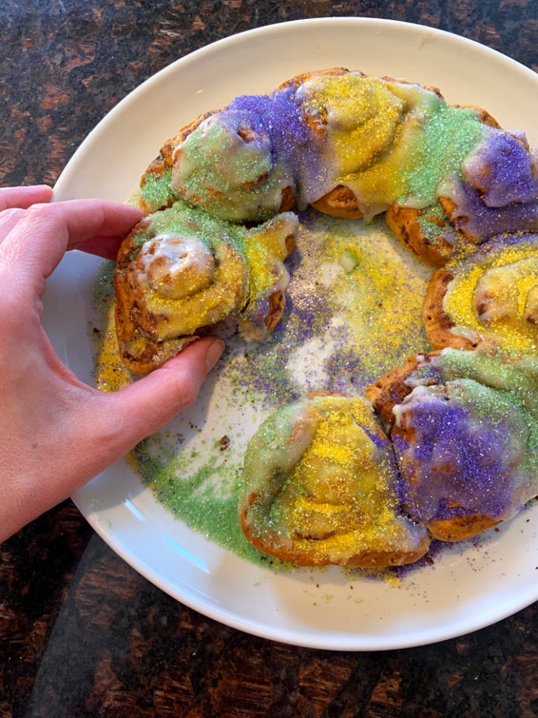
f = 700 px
Camera distance of the pulled-apart cinnamon roll? Round it. 27 cm
I'm about to grab the pulled-apart cinnamon roll. How wide is it? Round it. 8 cm
